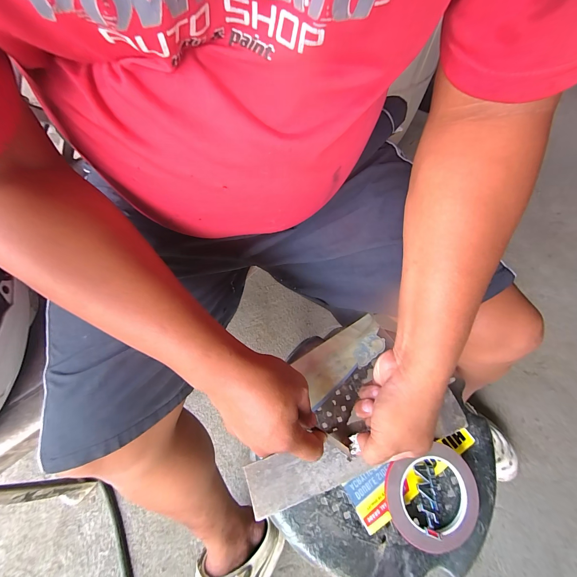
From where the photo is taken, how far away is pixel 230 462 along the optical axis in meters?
0.705

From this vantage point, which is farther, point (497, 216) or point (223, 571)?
point (223, 571)

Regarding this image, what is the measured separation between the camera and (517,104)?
212 millimetres

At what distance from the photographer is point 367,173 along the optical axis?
14.29 inches

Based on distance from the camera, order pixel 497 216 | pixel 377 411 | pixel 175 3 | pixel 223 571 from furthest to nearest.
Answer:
pixel 223 571
pixel 377 411
pixel 497 216
pixel 175 3

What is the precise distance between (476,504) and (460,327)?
252mm

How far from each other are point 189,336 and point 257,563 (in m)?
0.610

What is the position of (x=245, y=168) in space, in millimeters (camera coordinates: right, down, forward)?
(-37, -102, 230)

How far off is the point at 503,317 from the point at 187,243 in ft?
1.280

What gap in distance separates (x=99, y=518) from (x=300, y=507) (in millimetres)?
634

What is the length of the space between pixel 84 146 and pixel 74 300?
0.140 meters

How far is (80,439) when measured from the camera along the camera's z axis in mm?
291

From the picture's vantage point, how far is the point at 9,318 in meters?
0.362

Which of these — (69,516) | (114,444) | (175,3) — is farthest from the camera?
(69,516)

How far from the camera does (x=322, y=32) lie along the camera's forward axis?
161 millimetres

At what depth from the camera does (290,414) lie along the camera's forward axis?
27.0cm

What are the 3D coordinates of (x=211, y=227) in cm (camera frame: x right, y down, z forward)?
(-8.7, -6.9, 30.4)

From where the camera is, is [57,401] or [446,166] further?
[57,401]

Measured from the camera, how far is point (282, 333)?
2.774 feet

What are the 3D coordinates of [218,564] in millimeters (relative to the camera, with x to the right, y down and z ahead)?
(-136, 538, 530)

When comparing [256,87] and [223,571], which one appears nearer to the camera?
[256,87]

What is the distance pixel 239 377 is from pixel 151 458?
0.718 ft

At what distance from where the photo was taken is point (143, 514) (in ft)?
2.174
